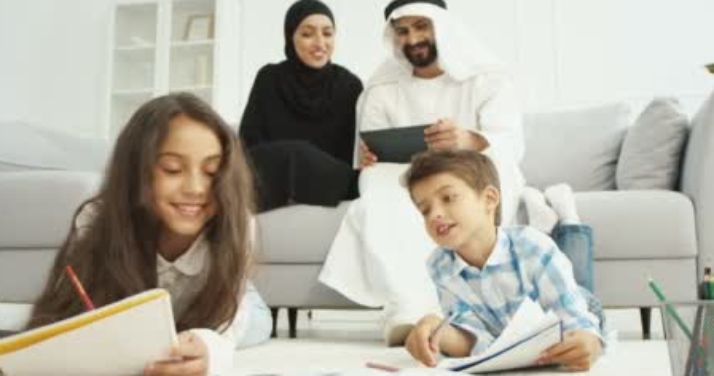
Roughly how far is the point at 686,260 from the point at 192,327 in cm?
157

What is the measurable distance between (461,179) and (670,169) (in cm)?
131

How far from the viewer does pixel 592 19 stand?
4.32m

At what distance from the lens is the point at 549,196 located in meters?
2.15

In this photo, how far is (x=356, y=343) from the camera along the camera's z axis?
2.03m

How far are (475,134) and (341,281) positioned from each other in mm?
611

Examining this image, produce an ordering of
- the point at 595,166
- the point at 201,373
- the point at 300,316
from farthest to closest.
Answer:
the point at 300,316 → the point at 595,166 → the point at 201,373

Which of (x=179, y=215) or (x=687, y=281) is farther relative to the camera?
(x=687, y=281)

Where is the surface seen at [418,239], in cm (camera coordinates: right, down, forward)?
(19, 16, 218)

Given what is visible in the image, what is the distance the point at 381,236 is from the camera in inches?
84.9

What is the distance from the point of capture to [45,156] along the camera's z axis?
2.54 m

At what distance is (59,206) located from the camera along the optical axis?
6.97 feet

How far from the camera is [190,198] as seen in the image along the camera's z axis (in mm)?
1229

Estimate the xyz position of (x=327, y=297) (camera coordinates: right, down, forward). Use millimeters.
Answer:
(-93, 343, 2250)

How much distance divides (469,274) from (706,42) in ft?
10.9

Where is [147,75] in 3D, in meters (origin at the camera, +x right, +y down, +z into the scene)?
(-1.49, -0.80, 5.06)

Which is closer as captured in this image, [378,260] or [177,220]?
[177,220]

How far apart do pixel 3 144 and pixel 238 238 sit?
59.1 inches

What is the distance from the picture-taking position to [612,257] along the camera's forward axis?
2196mm

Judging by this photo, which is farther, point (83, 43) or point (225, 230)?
point (83, 43)

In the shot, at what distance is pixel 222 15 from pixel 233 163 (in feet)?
12.3

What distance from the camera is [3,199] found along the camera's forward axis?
7.00 feet

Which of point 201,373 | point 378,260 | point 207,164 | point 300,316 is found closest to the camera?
point 201,373
